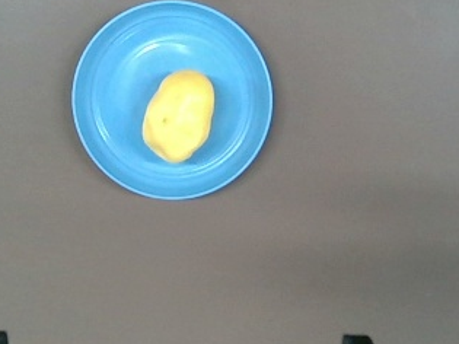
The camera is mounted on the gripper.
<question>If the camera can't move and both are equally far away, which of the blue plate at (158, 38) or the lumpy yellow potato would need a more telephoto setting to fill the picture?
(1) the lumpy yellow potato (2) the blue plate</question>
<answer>(1) the lumpy yellow potato</answer>
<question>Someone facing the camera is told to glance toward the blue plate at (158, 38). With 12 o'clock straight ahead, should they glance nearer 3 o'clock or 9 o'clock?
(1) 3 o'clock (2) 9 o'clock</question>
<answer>(1) 3 o'clock</answer>
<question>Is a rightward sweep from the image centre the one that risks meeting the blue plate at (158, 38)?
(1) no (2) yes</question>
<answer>(1) no</answer>
